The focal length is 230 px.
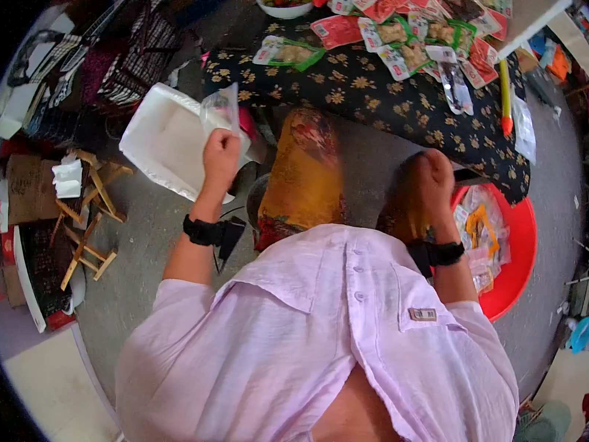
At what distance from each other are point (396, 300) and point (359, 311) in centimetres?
4.5

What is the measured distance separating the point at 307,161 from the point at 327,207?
0.306ft

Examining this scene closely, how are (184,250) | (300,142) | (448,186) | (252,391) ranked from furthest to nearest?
(300,142), (184,250), (448,186), (252,391)

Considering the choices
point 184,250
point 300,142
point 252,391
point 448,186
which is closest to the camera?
point 252,391

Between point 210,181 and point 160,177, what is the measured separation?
28.3 cm

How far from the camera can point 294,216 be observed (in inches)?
16.01

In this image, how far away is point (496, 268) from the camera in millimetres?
730

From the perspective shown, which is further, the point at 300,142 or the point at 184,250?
the point at 300,142

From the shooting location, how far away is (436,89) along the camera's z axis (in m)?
0.337

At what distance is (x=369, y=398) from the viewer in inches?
5.02

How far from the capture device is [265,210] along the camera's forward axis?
1.404 feet

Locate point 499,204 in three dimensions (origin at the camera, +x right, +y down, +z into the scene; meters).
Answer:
(0.962, -0.081, 0.735)

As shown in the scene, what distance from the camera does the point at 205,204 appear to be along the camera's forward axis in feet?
1.037

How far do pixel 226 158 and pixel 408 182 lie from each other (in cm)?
34.6

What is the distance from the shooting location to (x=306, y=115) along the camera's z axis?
38.3 centimetres

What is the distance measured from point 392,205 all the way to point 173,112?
0.645 meters

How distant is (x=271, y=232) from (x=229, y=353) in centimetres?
28.4

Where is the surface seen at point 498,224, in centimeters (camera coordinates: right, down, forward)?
(95.8, 1.8, 73.9)

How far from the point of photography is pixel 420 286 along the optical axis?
0.222m

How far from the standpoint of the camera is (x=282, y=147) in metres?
0.403

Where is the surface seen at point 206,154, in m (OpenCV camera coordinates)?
(-0.134, -0.099, 0.313)
